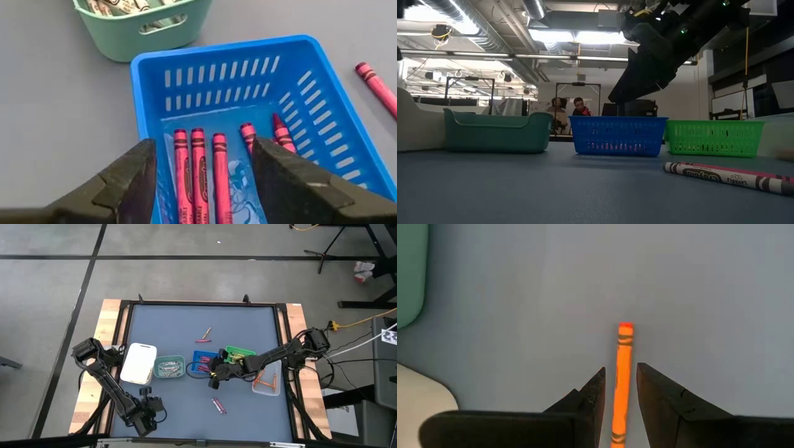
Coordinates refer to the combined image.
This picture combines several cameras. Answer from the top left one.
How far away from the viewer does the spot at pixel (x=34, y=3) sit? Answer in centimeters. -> 24.2 centimeters or so.
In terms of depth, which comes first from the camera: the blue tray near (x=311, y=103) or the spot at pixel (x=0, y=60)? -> Pretty sure it's the blue tray near (x=311, y=103).
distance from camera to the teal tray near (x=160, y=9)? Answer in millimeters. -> Around 174 millimeters.
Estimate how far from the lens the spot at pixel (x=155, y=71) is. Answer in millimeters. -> About 166 millimeters.
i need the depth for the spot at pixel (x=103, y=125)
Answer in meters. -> Looks like 0.198 meters.
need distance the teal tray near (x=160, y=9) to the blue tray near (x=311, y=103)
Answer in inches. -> Approximately 4.3 inches.
